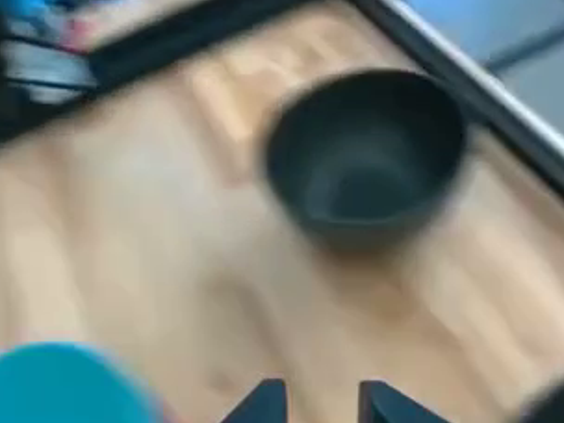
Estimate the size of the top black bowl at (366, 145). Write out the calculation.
Real size: about 13.9 cm
Edge pixels: (287, 211), (454, 100)
Size in pixels = sqrt((454 - 287)^2 + (211 - 100)^2) = 201 px
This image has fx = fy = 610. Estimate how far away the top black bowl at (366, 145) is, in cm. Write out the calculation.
Distance = focal length * real size / size in pixels = 610 * 13.9 / 201 = 42.2 cm
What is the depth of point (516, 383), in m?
0.37
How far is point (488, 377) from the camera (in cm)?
38.0
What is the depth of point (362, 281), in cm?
43.9
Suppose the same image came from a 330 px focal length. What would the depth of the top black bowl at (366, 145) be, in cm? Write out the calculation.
Distance = focal length * real size / size in pixels = 330 * 13.9 / 201 = 22.8 cm
